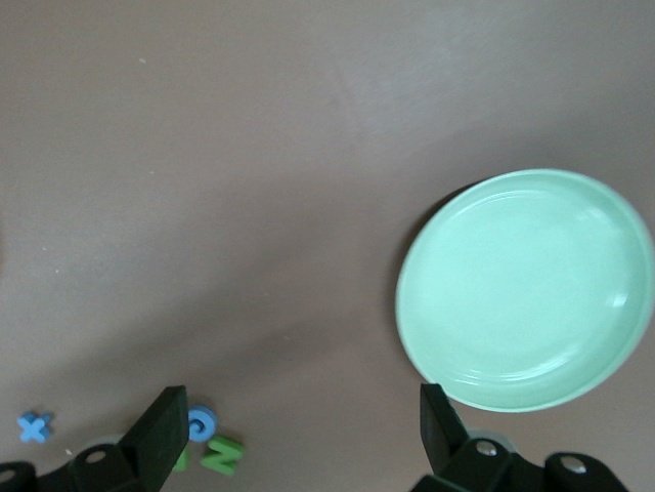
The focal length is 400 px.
Q: How far apart, point to point, are the spot at (636, 242) and the spot at (79, 476) (centimeters)?
A: About 36.2 cm
Q: I want to know how far the spot at (484, 454) is from the camera. (in centimeters)
A: About 10.1 cm
Q: What distance is there between the spot at (584, 281) and the spot at (484, 454) (centimeters)?
A: About 28.4 cm
